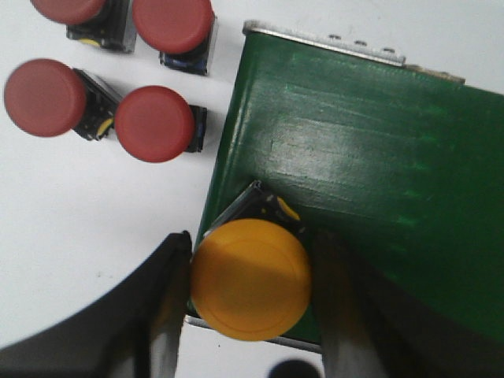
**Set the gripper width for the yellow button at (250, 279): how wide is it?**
Approx. 3.8 centimeters

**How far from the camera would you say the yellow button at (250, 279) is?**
Approx. 12.0 centimeters

